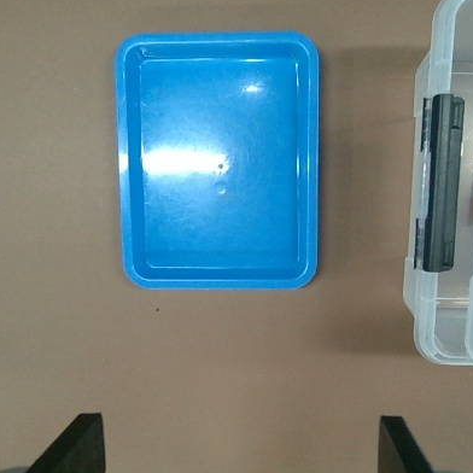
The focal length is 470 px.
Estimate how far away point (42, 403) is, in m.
0.700
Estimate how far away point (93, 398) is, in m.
0.697
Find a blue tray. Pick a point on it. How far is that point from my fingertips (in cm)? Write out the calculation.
Where the fingertips would meet: at (241, 443), depth ≈ 16.4 cm
Blue tray: at (216, 110), depth ≈ 63.3 cm
Ahead = object depth - fingertip depth = 63.3 - 16.4 = 46.9 cm
Right of the fingertips ≈ -6.3 cm
Down from the fingertips ≈ -27.5 cm
Straight-line distance = √(ahead² + right² + down²) = √(46.9² + (-6.3)² + (-27.5)²) = 54.7 cm
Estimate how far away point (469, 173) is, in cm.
63.7
